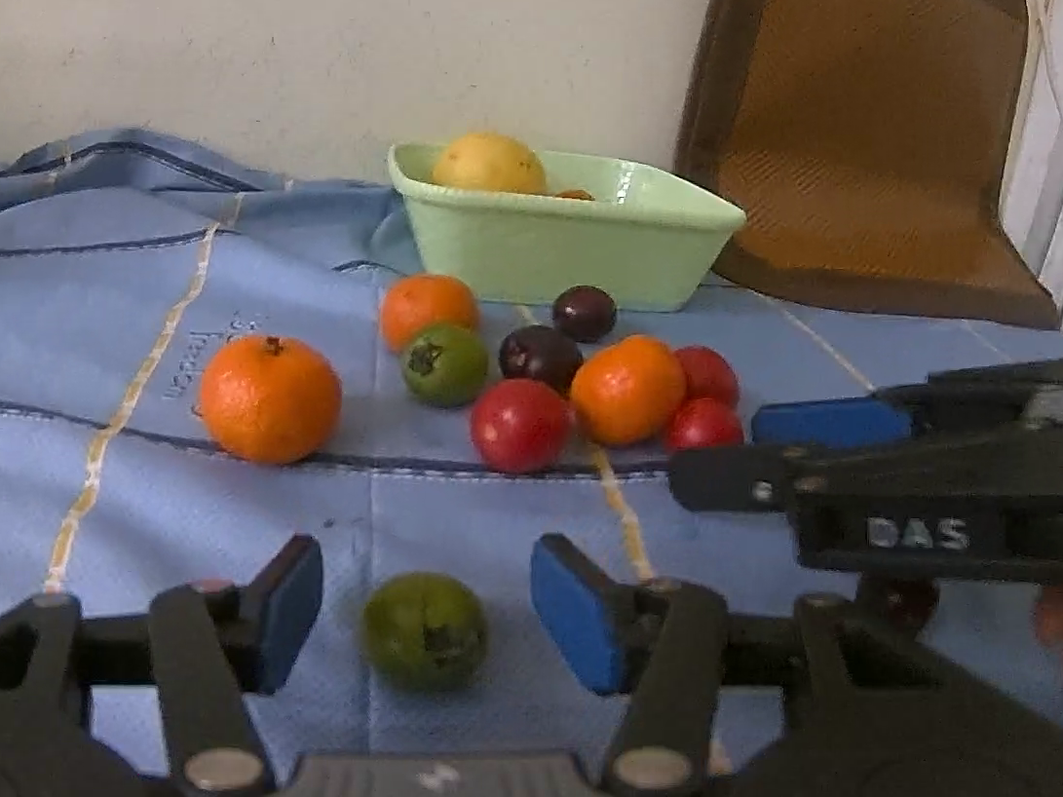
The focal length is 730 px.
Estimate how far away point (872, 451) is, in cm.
14.3
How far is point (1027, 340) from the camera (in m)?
0.379
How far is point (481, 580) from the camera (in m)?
0.179
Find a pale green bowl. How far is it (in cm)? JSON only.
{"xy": [567, 260], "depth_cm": 31.6}
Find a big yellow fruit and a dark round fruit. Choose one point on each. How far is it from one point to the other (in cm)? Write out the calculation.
Big yellow fruit: at (489, 163), depth ≈ 37.8 cm
Dark round fruit: at (903, 601), depth ≈ 15.2 cm
Difference in the image plane ≈ 19.8 cm
Depth difference = 37.8 - 15.2 = 22.6 cm
Total distance = √(difference in the image plane² + depth difference²) = √(19.8² + 22.6²) = 30.0 cm
